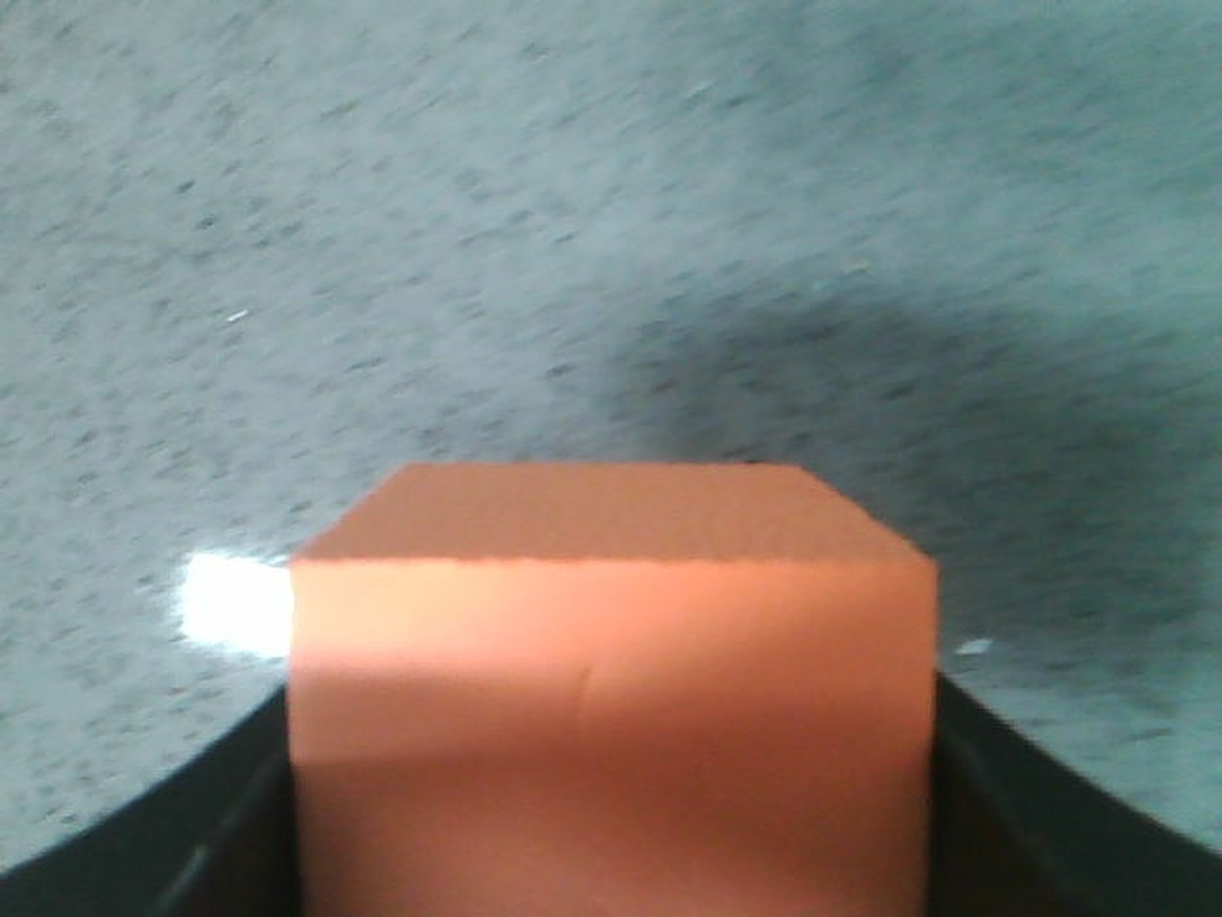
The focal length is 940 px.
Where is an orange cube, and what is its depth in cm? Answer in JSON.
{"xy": [592, 688], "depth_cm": 8.6}
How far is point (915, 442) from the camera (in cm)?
20.6
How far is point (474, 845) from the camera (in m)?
0.087
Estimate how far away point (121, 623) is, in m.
0.222
